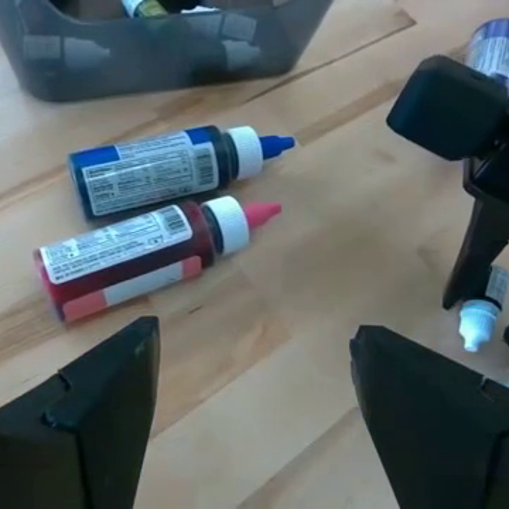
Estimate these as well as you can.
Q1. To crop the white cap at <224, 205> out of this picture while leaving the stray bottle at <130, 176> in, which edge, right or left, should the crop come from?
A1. right

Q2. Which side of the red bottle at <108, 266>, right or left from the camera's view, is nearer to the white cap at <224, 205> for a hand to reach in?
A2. right

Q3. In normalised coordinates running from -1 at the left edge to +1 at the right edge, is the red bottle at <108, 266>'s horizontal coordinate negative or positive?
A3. negative

